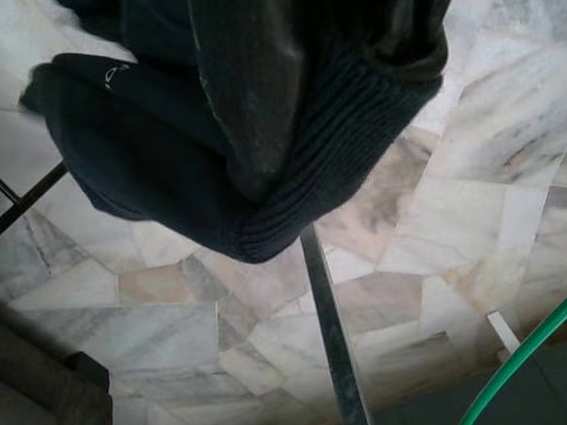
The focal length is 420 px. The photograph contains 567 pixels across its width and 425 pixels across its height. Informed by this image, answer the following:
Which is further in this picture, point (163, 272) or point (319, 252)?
point (163, 272)

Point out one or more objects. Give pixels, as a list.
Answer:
- black knit garment [155, 152]

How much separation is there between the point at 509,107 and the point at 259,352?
86.3cm

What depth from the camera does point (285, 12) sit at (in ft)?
0.253

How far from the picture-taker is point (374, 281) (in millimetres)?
1060

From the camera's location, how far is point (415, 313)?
1.159 m

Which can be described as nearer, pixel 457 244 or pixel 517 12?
pixel 517 12

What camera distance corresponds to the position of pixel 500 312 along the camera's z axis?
1.208 m

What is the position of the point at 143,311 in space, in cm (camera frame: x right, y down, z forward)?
(-34.7, 24.3, 102.9)

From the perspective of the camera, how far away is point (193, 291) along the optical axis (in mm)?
1016

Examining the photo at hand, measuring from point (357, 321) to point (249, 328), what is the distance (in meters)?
0.297

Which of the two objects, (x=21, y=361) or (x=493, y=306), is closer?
(x=21, y=361)

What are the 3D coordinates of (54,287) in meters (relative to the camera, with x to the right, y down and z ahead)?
(-0.528, 0.173, 0.957)

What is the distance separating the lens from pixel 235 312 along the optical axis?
107.0 cm

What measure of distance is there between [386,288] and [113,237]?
0.674 m

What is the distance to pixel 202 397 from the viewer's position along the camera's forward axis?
1.259 meters

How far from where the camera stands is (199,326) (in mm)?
1084

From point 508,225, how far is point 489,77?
395 millimetres
